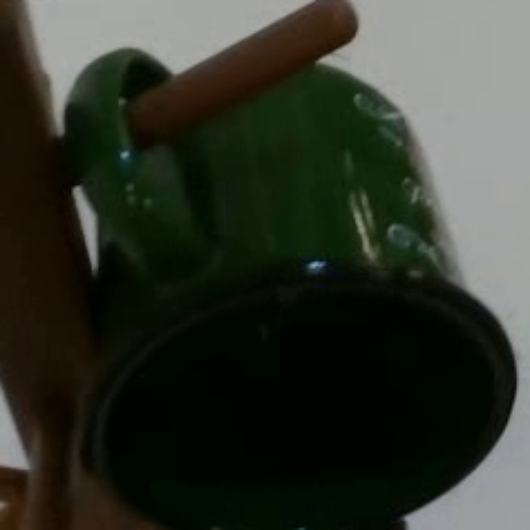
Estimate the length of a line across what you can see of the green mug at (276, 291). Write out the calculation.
Real size ~ 7.5 cm
Endpoints: (95, 302), (456, 282)
Apparent size = sqrt((456 - 95)**2 + (302 - 282)**2) = 362 px
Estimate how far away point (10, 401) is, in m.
0.309
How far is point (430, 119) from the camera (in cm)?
64.6
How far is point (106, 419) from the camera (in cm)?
27.0
